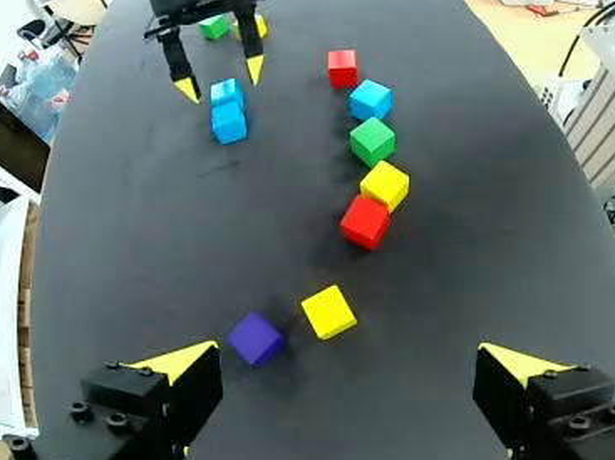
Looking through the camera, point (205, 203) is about 35.2 cm away.
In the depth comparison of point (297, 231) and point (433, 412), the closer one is point (433, 412).
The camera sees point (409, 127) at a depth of 33.7 cm.
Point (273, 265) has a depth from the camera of 31.3 cm.
